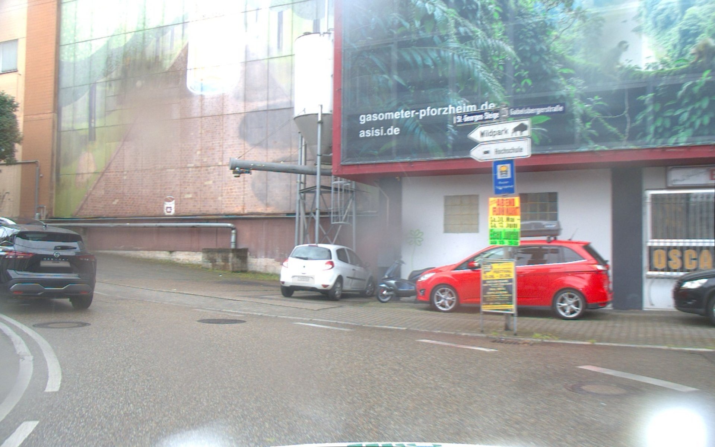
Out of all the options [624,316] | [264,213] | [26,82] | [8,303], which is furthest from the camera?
[26,82]

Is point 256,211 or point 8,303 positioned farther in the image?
point 256,211

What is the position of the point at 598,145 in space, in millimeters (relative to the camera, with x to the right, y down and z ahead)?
(5445, -1638, 13898)

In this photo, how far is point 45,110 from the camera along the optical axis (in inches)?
1326

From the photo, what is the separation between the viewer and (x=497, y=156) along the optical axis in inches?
449

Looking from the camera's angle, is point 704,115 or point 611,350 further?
point 704,115

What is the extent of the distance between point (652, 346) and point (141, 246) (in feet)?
86.0

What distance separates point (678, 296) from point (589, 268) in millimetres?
1785

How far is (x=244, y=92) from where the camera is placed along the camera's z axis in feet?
93.7

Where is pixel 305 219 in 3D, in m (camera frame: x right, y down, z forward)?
(-2.42, -0.01, 25.13)

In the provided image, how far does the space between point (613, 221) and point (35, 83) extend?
3217 cm

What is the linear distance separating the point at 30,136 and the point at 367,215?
2135 cm

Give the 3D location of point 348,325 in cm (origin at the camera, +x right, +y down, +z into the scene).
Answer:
(-29, 189, 1133)

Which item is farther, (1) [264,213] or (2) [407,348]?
(1) [264,213]

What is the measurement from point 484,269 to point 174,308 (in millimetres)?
6758

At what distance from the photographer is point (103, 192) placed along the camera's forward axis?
31932mm

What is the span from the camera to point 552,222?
44.9ft

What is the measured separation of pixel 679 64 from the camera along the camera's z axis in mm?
13273

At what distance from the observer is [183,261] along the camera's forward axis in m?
29.3

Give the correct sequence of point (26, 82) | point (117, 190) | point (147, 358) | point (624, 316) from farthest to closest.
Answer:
1. point (26, 82)
2. point (117, 190)
3. point (624, 316)
4. point (147, 358)

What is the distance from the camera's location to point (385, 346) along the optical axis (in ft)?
27.5

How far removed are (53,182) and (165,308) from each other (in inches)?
961

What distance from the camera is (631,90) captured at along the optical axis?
13.6 metres
